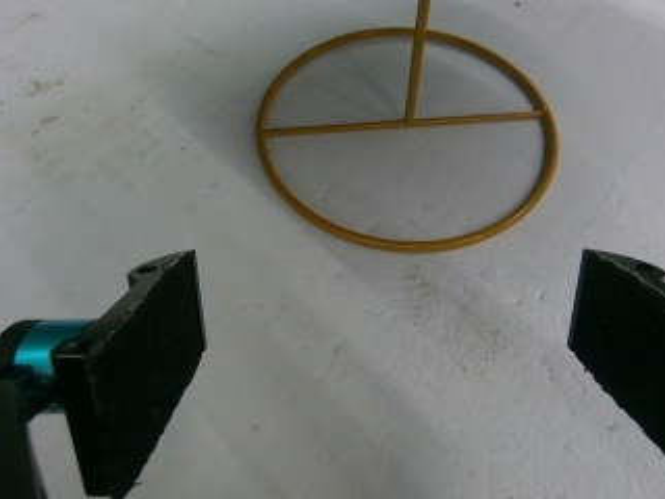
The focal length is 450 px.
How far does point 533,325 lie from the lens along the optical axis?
18.5 centimetres

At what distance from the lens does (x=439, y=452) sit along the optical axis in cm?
16.1

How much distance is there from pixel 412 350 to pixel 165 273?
0.391 ft

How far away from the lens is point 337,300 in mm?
193

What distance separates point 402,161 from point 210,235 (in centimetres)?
10.2

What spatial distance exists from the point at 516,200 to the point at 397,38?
135mm

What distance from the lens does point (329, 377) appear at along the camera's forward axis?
17.6 centimetres

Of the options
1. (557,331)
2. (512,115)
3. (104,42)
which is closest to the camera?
(557,331)

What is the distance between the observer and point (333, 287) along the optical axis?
19.6 centimetres

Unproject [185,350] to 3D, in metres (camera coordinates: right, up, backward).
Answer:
(-0.030, -0.021, -0.093)

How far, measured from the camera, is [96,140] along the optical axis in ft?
0.80

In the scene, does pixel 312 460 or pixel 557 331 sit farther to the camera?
pixel 557 331

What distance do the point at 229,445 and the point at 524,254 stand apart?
0.15 m

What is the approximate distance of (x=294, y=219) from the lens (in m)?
0.21

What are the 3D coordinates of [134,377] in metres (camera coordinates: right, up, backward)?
(-0.032, -0.021, -0.073)

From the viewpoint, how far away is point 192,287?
3.87 inches

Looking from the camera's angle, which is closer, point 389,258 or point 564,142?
point 389,258
